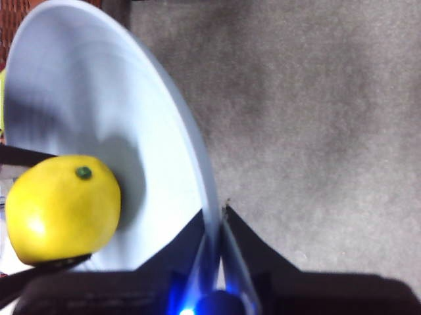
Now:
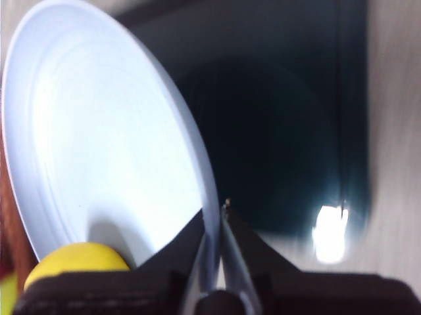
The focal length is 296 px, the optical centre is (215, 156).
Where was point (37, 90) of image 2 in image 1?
out of view
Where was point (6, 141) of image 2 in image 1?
out of view
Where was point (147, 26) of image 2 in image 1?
out of view
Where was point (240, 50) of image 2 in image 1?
out of view
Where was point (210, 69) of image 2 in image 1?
out of view
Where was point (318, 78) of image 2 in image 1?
out of view
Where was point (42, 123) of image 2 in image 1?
out of view
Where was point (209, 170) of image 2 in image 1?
moved
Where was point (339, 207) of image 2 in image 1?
out of view
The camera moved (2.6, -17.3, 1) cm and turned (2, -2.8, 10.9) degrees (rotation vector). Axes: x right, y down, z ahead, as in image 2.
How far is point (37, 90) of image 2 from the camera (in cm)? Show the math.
Match in image 1: out of view, so can't triangulate
Depth by eye ≈ 19.3 cm
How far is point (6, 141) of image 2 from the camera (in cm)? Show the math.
Match in image 1: out of view, so can't triangulate
Depth by eye ≈ 21.0 cm
